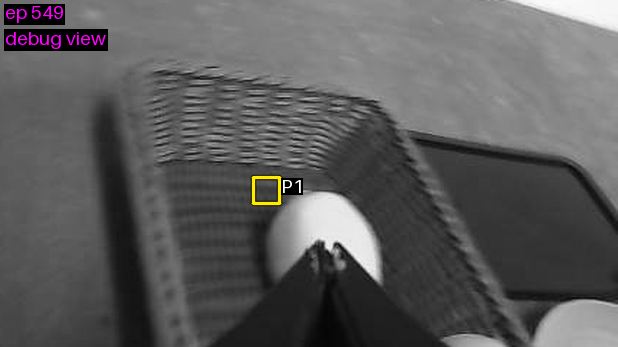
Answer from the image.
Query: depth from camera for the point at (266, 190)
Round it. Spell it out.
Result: seventeen inches
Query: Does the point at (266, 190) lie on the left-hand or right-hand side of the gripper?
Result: left
